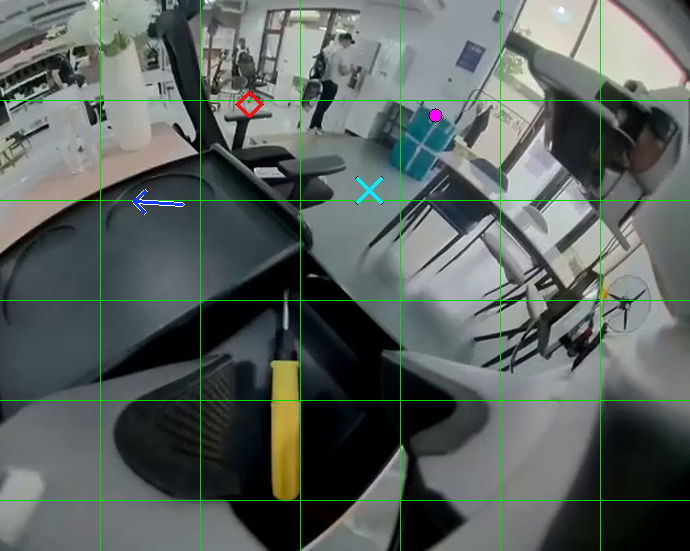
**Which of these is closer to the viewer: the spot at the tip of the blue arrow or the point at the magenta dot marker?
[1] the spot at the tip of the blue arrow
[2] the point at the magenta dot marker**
[1] the spot at the tip of the blue arrow

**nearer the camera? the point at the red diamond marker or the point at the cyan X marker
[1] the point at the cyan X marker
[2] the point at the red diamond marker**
[1] the point at the cyan X marker

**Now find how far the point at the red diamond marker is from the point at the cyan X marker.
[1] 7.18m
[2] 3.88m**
[2] 3.88m

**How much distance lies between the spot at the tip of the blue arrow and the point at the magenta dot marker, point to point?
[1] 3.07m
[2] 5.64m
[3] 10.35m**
[1] 3.07m

